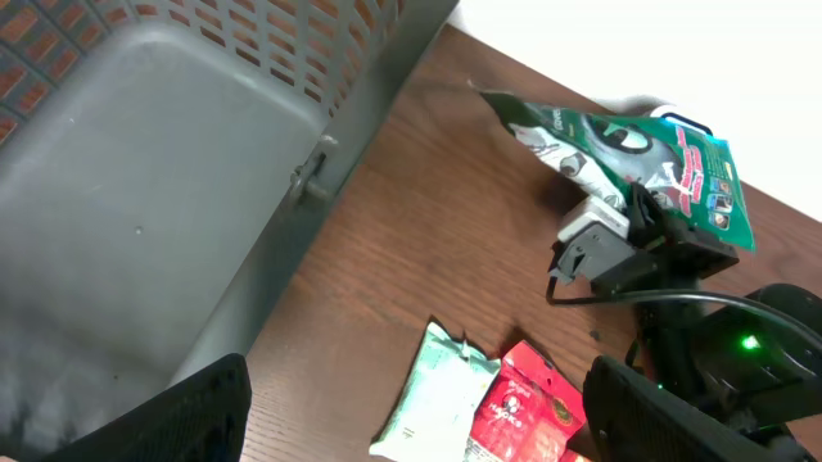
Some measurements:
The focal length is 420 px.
How far is it from the fingertips to the red packet at (529, 417), in cm?
35.2 centimeters.
How far is it from the fingertips to the package at (452, 376), in cm?
32.2 centimeters.
